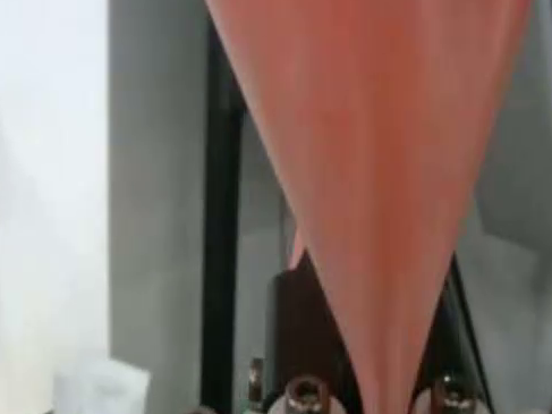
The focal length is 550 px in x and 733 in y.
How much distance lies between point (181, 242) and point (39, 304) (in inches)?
8.52

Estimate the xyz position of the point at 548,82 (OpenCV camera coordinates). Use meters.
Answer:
(0.674, -0.230, 1.356)

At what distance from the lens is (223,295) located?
82.6cm

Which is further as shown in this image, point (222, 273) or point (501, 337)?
point (501, 337)

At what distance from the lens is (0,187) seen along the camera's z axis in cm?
81.7

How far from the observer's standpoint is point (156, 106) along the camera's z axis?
802mm

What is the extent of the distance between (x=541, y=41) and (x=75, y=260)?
1.105m

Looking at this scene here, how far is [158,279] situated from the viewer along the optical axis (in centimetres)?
83.3

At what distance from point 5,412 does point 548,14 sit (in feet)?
4.122

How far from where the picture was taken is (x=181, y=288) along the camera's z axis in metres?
0.885

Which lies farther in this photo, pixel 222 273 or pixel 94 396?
pixel 222 273

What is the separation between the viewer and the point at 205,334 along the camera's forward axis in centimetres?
83.4

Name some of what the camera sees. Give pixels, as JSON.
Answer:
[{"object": "red cup", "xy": [367, 140]}]

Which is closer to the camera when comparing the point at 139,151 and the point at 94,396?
the point at 94,396

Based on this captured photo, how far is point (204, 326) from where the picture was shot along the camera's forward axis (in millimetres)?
833

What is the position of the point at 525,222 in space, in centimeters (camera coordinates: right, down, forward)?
(74.6, 3.6, 161.9)

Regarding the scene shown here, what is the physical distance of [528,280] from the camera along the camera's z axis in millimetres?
2572

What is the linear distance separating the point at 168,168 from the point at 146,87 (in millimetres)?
97
